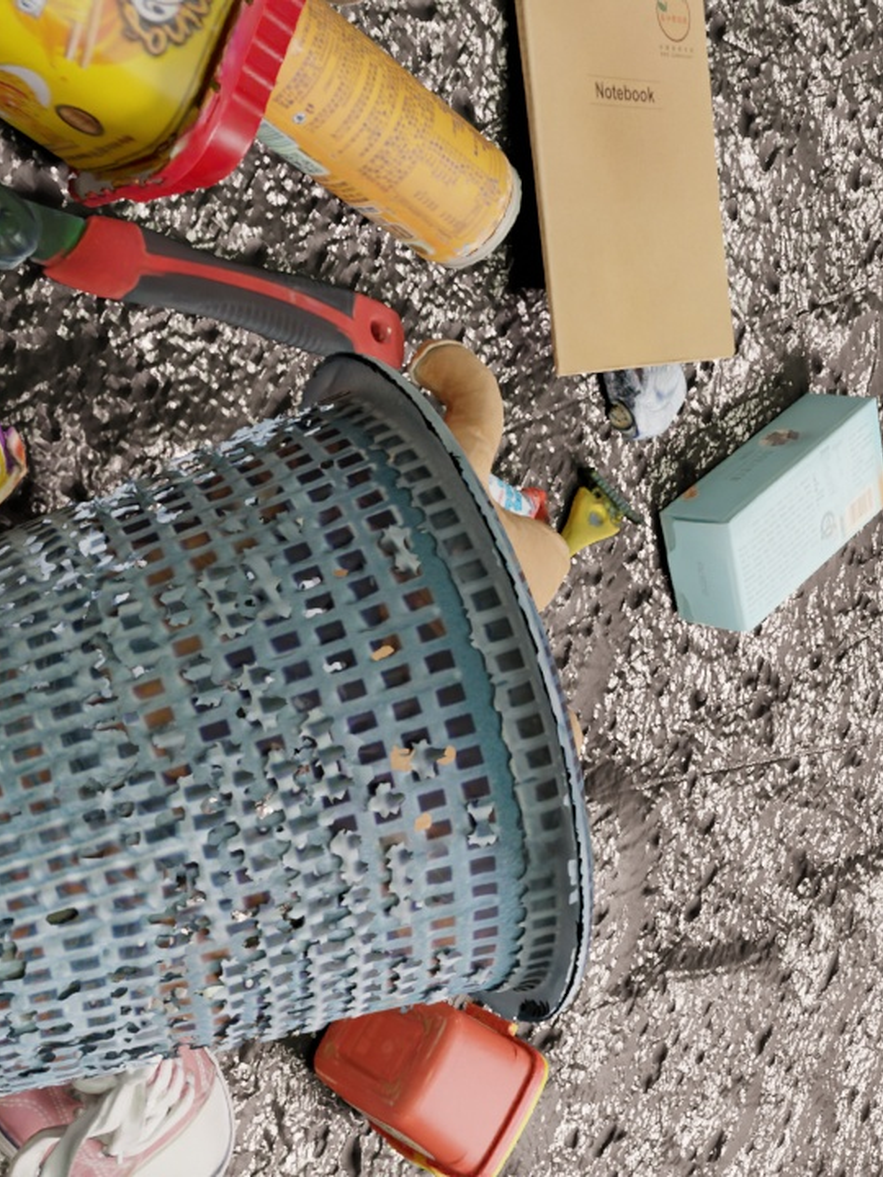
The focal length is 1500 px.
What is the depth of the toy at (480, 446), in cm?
66.8
